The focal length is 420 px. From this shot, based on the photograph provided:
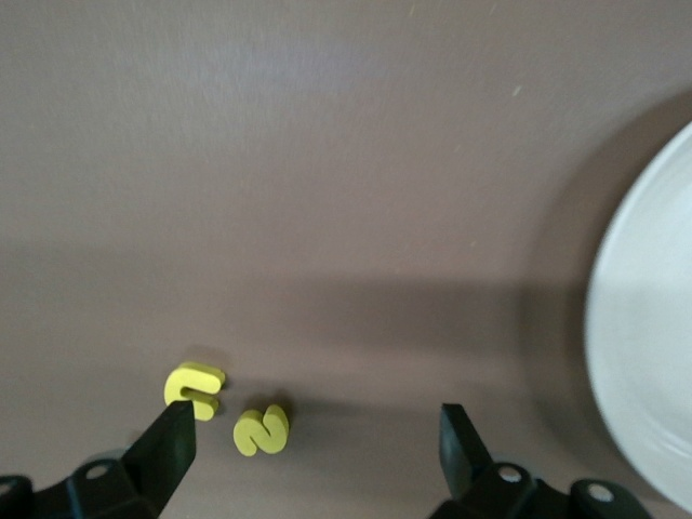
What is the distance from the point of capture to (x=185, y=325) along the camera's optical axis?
192 mm

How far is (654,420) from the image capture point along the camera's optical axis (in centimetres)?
18.6

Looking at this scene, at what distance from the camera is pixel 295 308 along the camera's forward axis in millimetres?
189

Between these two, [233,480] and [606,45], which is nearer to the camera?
[606,45]

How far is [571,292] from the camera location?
18.4cm

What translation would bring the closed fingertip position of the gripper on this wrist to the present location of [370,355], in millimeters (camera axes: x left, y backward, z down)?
(-21, -28, -17)

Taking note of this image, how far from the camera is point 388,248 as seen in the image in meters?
0.184

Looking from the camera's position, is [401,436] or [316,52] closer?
[316,52]

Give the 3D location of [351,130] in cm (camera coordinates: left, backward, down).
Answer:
(-0.1, -17.6, -5.5)

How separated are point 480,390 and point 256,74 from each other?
171mm

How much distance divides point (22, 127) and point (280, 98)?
0.113 metres

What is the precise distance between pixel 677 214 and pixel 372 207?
0.127 metres

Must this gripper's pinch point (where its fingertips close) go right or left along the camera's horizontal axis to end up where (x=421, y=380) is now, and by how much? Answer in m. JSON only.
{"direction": "right", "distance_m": 0.044}

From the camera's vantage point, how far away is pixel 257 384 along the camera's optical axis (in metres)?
0.196

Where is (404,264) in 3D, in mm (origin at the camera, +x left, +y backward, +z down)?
(-25, -185, 1)

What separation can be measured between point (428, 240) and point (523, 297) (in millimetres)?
50

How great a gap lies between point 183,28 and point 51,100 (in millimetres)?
65

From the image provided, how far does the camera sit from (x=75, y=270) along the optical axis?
0.188 metres

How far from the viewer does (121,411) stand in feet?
0.653

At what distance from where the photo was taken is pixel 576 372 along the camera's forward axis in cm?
19.0

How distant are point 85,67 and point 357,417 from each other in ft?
0.638

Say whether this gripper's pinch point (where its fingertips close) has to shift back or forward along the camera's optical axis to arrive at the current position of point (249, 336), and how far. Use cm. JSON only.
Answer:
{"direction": "forward", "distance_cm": 2.8}

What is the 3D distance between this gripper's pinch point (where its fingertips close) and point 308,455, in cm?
5.1

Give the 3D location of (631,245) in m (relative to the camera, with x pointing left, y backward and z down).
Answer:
(-0.118, -0.172, -0.006)
